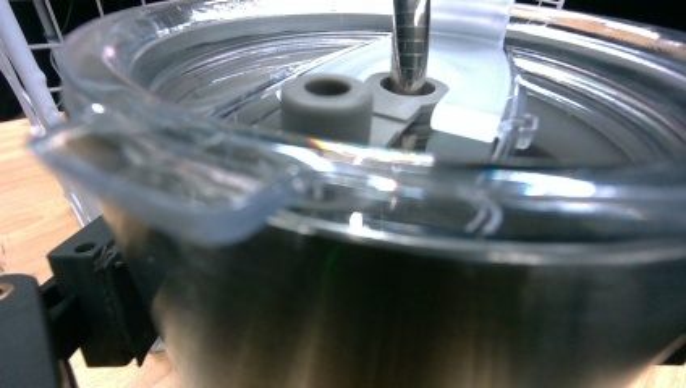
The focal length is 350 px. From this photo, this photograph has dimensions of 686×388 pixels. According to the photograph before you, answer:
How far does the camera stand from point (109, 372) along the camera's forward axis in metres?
0.170

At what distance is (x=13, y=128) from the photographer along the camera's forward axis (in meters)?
0.347

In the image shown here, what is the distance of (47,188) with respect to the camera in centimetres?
27.7

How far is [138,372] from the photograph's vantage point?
170 mm

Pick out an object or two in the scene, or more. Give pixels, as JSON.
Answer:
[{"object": "clear lid", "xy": [243, 173]}, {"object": "metal straw", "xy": [410, 41]}]

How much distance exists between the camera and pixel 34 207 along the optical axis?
259 mm

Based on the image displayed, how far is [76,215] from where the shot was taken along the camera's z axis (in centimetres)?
25.5
